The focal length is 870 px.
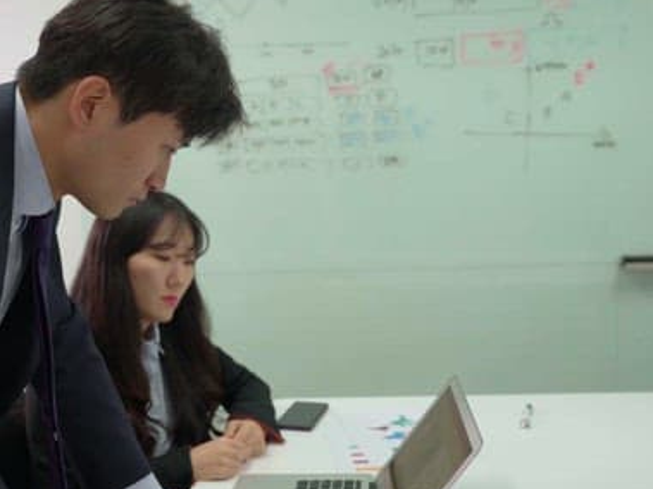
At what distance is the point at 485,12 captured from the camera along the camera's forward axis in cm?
275

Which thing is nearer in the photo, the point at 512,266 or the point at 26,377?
the point at 26,377

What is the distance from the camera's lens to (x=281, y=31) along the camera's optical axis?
2745mm

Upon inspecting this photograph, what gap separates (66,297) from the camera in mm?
1256

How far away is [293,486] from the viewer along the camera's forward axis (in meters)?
1.29

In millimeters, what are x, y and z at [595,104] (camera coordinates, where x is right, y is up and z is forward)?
(822, 431, 2788)

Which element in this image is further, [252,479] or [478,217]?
[478,217]

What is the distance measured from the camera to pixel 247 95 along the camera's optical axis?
2.76 meters

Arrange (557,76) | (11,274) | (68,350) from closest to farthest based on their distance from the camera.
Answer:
(11,274) < (68,350) < (557,76)

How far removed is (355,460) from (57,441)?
55 cm

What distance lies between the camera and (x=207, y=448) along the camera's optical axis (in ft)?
4.65

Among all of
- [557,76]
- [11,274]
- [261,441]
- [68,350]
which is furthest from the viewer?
[557,76]

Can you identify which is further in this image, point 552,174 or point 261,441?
point 552,174

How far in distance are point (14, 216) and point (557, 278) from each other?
2170 mm

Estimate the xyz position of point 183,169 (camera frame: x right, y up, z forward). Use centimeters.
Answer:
(-46, 24, 278)

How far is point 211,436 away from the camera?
1.68 metres

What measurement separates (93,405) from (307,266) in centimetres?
162

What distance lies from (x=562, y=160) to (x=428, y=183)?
1.37ft

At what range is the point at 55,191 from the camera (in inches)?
38.9

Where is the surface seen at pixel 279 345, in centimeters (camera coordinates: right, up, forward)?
(-15, -33, 285)

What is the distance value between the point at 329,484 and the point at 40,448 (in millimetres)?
469

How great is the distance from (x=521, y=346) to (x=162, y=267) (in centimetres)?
156

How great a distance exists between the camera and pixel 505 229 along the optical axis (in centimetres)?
282
